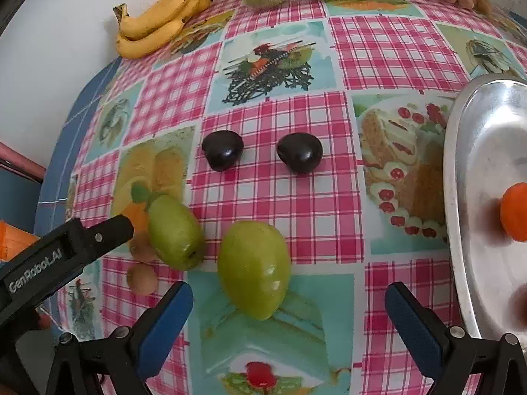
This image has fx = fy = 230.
Query: What width must the gripper clear to close on the dark plum at (221, 146)?
Result: About 1 in, judging by the image.
Query: 0.6 in: is the round green fruit at (254, 258) wider than that?
Result: yes
Query: Taking depth into account, what's the distance between the dark plum at (221, 146) and the round green fruit at (254, 258)?
Result: 3 in
